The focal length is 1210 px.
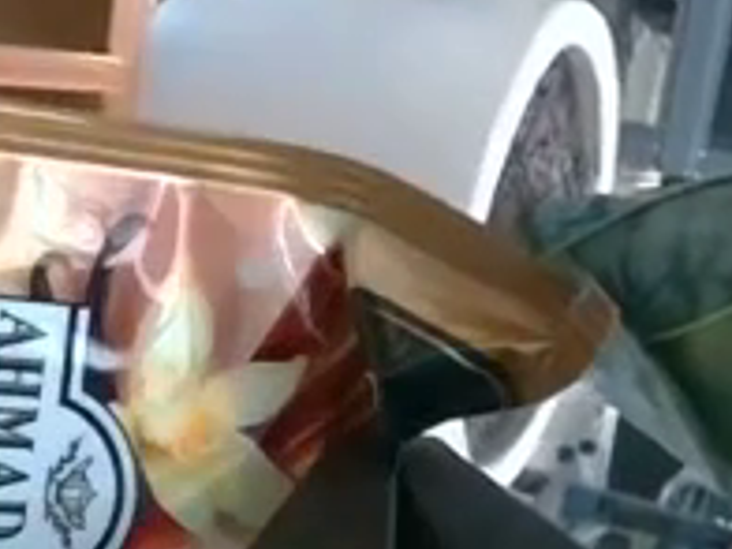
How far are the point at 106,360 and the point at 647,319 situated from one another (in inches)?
4.74

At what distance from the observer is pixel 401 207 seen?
10.8 cm

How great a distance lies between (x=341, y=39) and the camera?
208 millimetres

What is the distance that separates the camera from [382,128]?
19.7 cm

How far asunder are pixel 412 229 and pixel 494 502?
2.8 centimetres

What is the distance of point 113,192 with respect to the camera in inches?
4.10

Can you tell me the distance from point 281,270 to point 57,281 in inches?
0.77

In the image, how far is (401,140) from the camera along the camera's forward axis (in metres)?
0.195

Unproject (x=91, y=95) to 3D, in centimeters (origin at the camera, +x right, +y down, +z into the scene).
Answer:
(-3.2, -2.0, 13.8)

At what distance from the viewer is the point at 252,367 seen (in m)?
0.109

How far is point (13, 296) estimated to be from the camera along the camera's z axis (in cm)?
10.1

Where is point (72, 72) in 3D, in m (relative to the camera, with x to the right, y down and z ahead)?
(-0.032, -0.022, 0.131)

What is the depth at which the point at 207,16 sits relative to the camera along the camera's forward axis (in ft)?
0.725

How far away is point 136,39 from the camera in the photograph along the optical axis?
14.0 centimetres

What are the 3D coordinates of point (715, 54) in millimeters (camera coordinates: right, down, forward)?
(813, -519, 2926)
